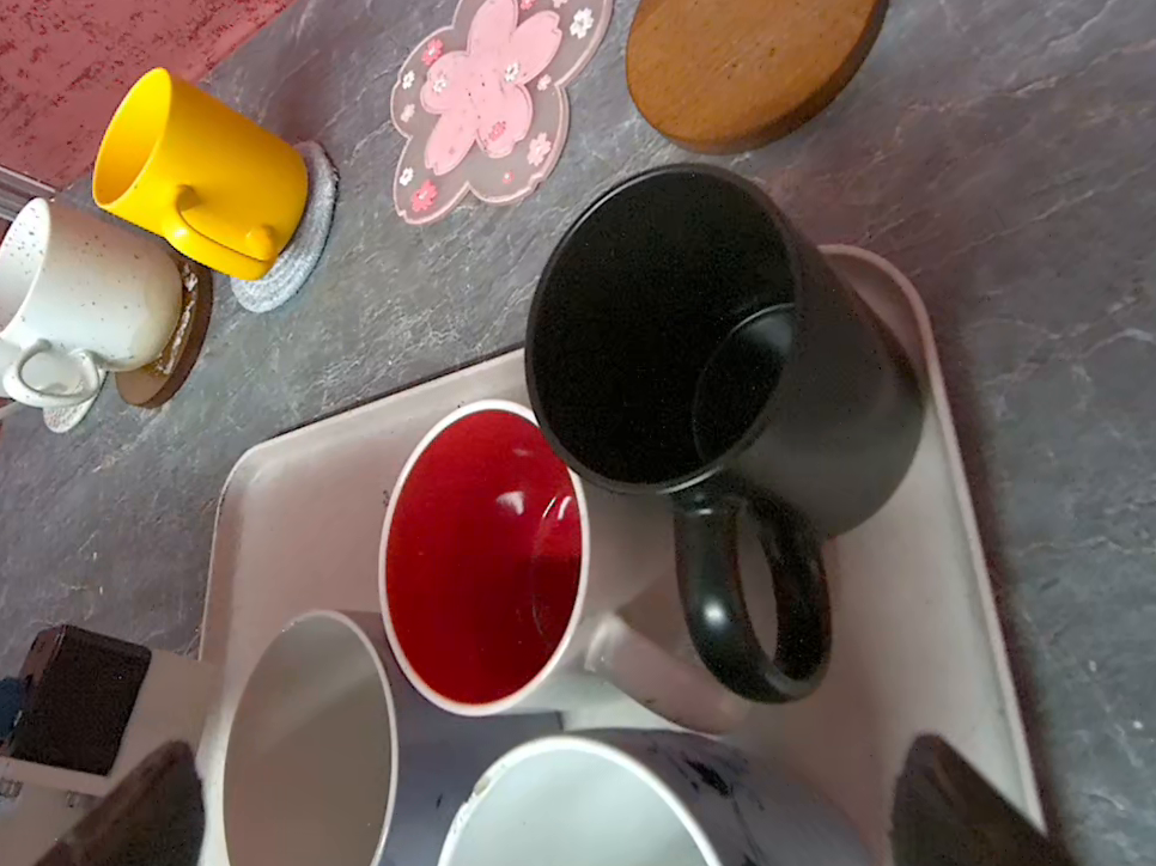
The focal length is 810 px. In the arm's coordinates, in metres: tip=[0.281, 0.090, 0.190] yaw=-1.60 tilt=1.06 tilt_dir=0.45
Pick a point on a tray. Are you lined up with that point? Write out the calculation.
Tray: at (922, 675)
Going straight down, the gripper lands at: (955, 763)
Offset right in the image ≈ -0.004 m
Offset up in the image ≈ 0.021 m
Image right, in the arm's axes = (cos(yaw), sin(yaw)) = (cos(-1.60), sin(-1.60)) = (-0.029, -1.000)
Image up, in the arm's axes = (-sin(yaw), cos(yaw)) = (1.000, -0.029)
Move = offset right × image right + offset up × image up = -0.004 × (-0.029, -1.000) + 0.021 × (1.000, -0.029) = (0.021, 0.003) m
New position = tip + move = (0.281, 0.090) + (0.021, 0.003) = (0.302, 0.093) m
Distance to move = √(0.021² + 0.003²) = 0.021 m
Lined up (within 0.02 m)? 0.021 ≥ 0.02, so no
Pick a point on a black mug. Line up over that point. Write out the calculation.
Black mug: at (722, 386)
Going straight down, the gripper lands at: (955, 763)
Offset right in the image ≈ -0.050 m
Offset up in the image ≈ 0.111 m
Image right, in the arm's axes = (cos(yaw), sin(yaw)) = (cos(-1.60), sin(-1.60)) = (-0.029, -1.000)
Image up, in the arm's axes = (-sin(yaw), cos(yaw)) = (1.000, -0.029)
Move = offset right × image right + offset up × image up = -0.050 × (-0.029, -1.000) + 0.111 × (1.000, -0.029) = (0.112, 0.047) m
New position = tip + move = (0.281, 0.090) + (0.112, 0.047) = (0.393, 0.137) m
Distance to move = √(0.112² + 0.047²) = 0.121 m
Lined up before moving (within 0.02 m)? 0.121 ≥ 0.02, so no
